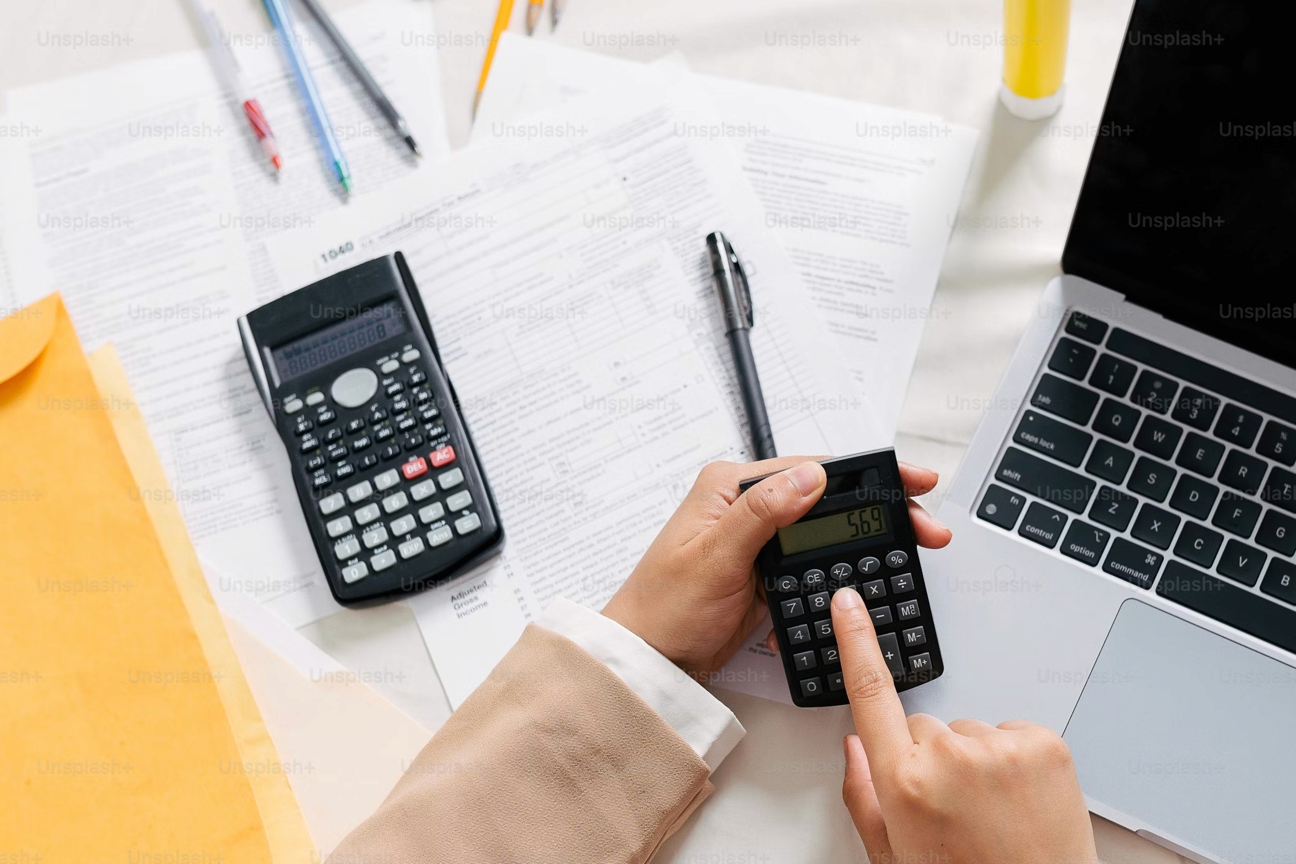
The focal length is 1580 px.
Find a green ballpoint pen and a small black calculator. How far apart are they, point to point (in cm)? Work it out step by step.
Green ballpoint pen: at (299, 62), depth ≈ 75.7 cm
Small black calculator: at (370, 433), depth ≈ 69.4 cm
Difference across the image ≈ 18.6 cm
Depth difference = 75.7 − 69.4 = 6.3 cm
Total distance = √(difference across the image² + depth difference²) = √(18.6² + 6.3²) = 19.6 cm
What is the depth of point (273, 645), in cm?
69.4
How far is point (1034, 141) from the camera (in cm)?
73.0
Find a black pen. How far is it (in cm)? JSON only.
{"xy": [740, 338], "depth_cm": 69.8}
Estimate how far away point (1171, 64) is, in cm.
58.4
